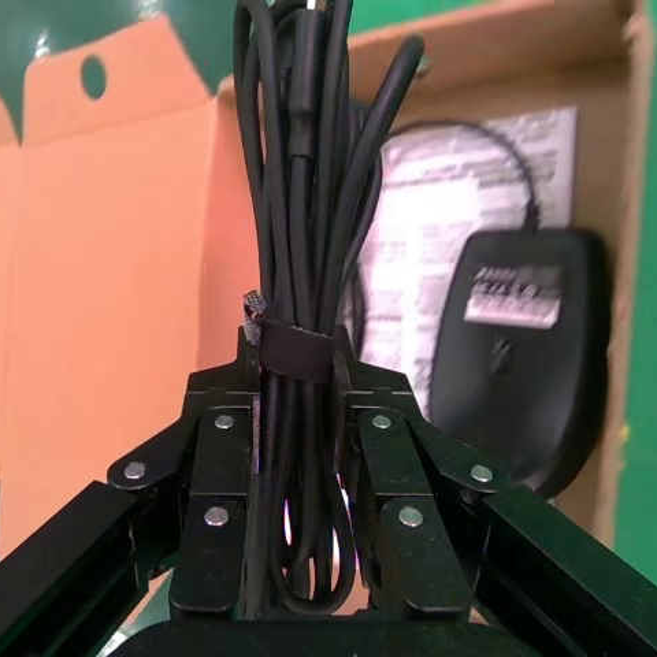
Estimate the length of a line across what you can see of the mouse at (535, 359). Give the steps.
True size ≈ 6.2 cm
Edge pixels: (436, 350), (606, 366)
Size in pixels = √((606 - 436)² + (366 - 350)²) = 171 px
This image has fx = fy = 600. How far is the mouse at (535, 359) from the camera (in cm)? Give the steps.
Distance from the camera = focal length · true size / size in pixels = 600 · 6.2 / 171 = 21.8 cm
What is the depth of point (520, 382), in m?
0.224
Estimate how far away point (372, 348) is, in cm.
27.6
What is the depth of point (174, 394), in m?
0.352
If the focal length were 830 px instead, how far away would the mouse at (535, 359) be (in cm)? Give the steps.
Distance from the camera = focal length · true size / size in pixels = 830 · 6.2 / 171 = 30.1 cm
